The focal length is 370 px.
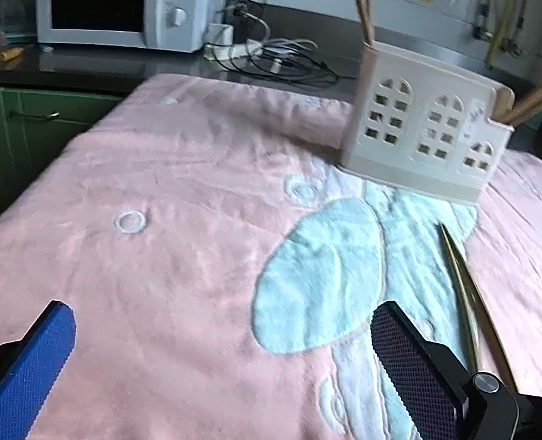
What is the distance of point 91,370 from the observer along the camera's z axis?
177 millimetres

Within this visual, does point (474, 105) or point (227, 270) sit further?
point (474, 105)

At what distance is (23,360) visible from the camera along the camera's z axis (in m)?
0.07

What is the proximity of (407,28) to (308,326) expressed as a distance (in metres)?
1.08

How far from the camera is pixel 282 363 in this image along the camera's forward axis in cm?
20.9

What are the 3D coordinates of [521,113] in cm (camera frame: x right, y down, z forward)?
(28.8, -11.2, 33.3)

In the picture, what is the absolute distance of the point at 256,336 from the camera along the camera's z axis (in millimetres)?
222

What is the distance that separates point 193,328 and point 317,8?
1.05 m

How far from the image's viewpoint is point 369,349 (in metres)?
0.23

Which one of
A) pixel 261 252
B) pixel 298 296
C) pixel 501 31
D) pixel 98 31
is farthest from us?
pixel 501 31

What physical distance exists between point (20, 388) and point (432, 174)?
414 mm

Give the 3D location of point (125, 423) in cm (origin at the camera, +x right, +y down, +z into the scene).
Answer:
(-7.1, 10.7, 15.9)

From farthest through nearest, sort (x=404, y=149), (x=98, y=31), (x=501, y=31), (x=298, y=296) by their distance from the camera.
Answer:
(x=501, y=31)
(x=98, y=31)
(x=404, y=149)
(x=298, y=296)

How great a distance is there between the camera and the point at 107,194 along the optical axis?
11.83 inches

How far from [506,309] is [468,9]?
3.504 ft

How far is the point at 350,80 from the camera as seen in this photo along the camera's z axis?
817 mm

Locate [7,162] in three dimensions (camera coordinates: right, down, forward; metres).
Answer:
(-0.648, -0.138, 0.735)

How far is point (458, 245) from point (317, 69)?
647 millimetres

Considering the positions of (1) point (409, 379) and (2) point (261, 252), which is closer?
(1) point (409, 379)

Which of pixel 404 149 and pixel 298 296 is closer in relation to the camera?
pixel 298 296

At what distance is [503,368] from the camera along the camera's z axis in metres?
0.23

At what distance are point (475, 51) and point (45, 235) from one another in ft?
4.17

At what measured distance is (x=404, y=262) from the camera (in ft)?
0.99
